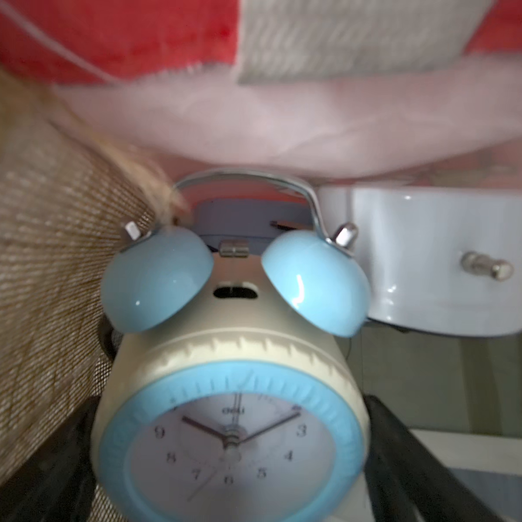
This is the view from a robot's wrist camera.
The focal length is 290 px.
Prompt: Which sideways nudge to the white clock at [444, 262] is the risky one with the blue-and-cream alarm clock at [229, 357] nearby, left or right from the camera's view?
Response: Left.

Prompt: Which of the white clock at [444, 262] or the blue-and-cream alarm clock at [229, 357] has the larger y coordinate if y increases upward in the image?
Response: The white clock.

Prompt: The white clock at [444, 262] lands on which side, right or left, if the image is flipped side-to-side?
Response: Left.

